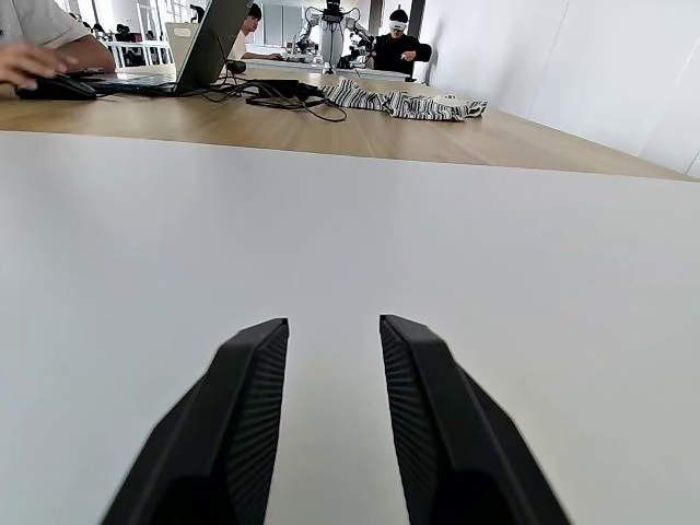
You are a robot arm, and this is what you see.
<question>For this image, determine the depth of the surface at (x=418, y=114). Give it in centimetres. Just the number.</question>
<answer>71.9</answer>
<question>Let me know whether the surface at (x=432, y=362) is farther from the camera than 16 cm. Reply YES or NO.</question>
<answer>NO</answer>
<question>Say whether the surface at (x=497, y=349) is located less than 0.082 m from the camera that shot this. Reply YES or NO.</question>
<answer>NO</answer>
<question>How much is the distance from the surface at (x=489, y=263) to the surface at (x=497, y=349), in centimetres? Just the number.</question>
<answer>8.7</answer>
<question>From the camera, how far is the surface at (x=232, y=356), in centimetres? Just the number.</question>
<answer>7.3</answer>
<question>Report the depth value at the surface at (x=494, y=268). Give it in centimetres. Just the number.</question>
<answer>22.5</answer>
